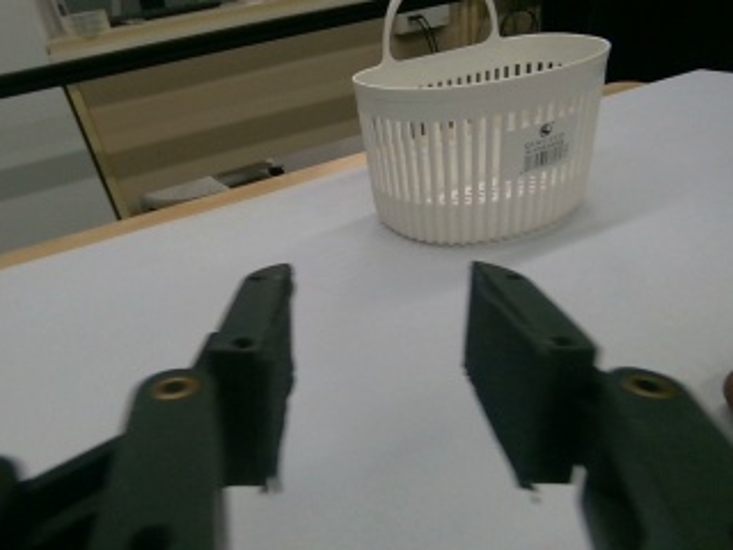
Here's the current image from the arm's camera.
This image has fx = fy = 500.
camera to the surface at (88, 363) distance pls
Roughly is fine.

10in

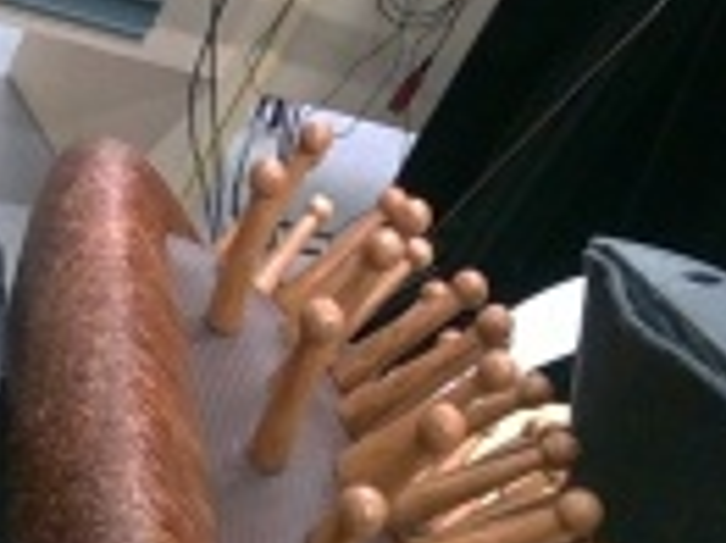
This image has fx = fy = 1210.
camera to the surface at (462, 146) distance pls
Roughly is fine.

58in

